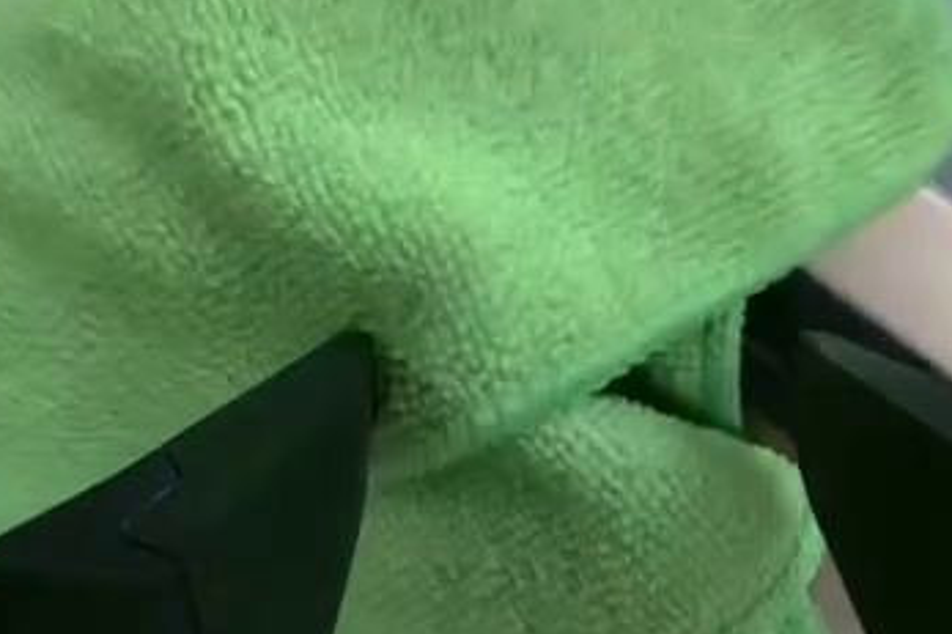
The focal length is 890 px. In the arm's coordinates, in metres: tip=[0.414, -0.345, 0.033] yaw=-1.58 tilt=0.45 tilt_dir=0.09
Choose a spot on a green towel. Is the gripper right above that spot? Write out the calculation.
Green towel: at (511, 56)
Where the gripper would land: (594, 372)
Error right in the image ≈ -0.009 m
Error up in the image ≈ 0.038 m
Image right, in the arm's axes = (cos(yaw), sin(yaw)) = (cos(-1.58), sin(-1.58)) = (-0.009, -1.000)
Image up, in the arm's axes = (-sin(yaw), cos(yaw)) = (1.000, -0.009)
Move = error right × image right + error up × image up = -0.009 × (-0.009, -1.000) + 0.038 × (1.000, -0.009) = (0.038, 0.009) m
Target = tip + move = (0.414, -0.345) + (0.038, 0.009) = (0.452, -0.336) m
Length of the move = √(0.038² + 0.009²) = 0.039 m
Lined up (within 0.02 m)? 0.039 ≥ 0.02, so no
